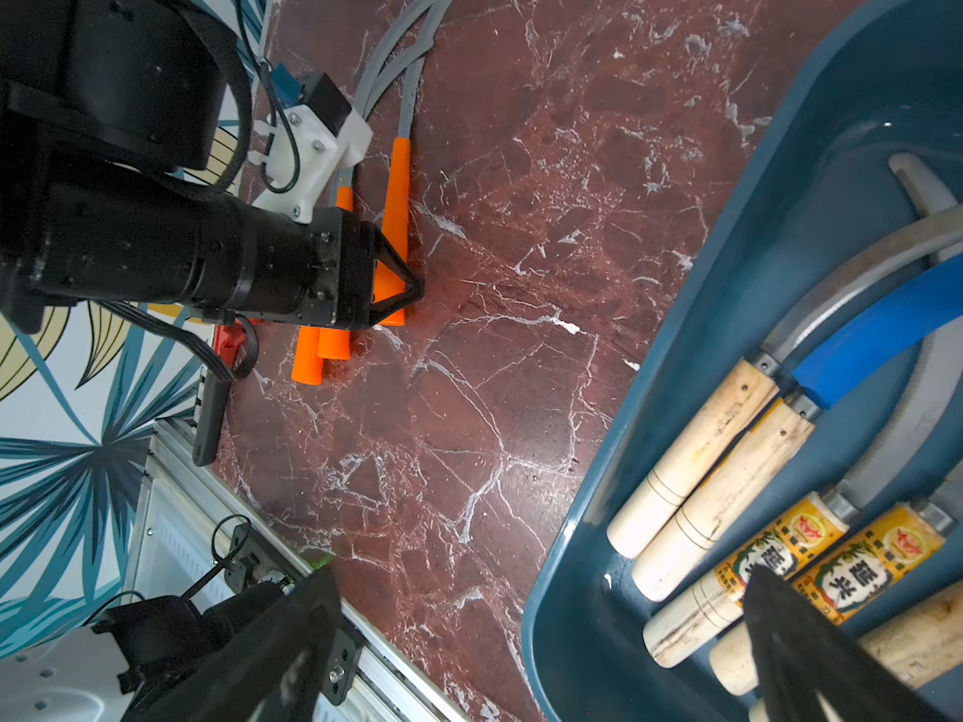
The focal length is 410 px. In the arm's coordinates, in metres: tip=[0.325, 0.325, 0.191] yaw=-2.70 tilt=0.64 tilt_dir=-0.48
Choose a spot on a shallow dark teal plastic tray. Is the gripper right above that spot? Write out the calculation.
Shallow dark teal plastic tray: pixel (927, 71)
Where the gripper would land: (653, 456)
Gap right in the image ~ 0.118 m
Gap up in the image ~ 0.165 m
Image right, in the arm's axes = (cos(yaw), sin(yaw)) = (cos(-2.70), sin(-2.70)) = (-0.904, -0.427)
Image up, in the arm's axes = (-sin(yaw), cos(yaw)) = (0.427, -0.904)
Move = gap right * image right + gap up * image up = 0.118 * (-0.904, -0.427) + 0.165 * (0.427, -0.904) = (-0.036, -0.200) m
Target = tip + move = (0.325, 0.325) + (-0.036, -0.200) = (0.289, 0.125) m
Length of the move = sqrt((-0.036)**2 + (-0.200)**2) = 0.203 m
Lined up (within 0.02 m)? 0.203 >= 0.02, so no
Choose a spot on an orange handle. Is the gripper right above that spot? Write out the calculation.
Orange handle: pixel (309, 364)
Where the gripper would land: (653, 456)
Gap right in the image ~ -0.304 m
Gap up in the image ~ 0.051 m
Image right, in the arm's axes = (cos(yaw), sin(yaw)) = (cos(-2.70), sin(-2.70)) = (-0.904, -0.427)
Image up, in the arm's axes = (-sin(yaw), cos(yaw)) = (0.427, -0.904)
Move = gap right * image right + gap up * image up = -0.304 * (-0.904, -0.427) + 0.051 * (0.427, -0.904) = (0.297, 0.084) m
Target = tip + move = (0.325, 0.325) + (0.297, 0.084) = (0.622, 0.409) m
Length of the move = sqrt(0.297**2 + 0.084**2) = 0.309 m
Lined up (within 0.02 m)? 0.309 >= 0.02, so no
